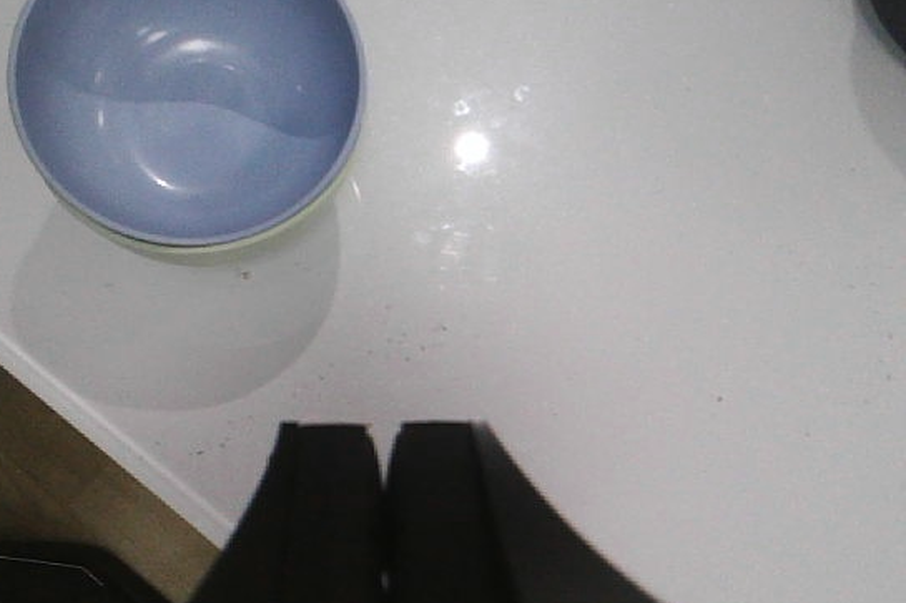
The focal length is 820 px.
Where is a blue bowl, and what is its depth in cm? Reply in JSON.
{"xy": [187, 58], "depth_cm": 37.3}
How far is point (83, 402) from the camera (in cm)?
34.0
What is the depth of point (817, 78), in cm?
41.4
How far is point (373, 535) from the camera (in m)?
0.090
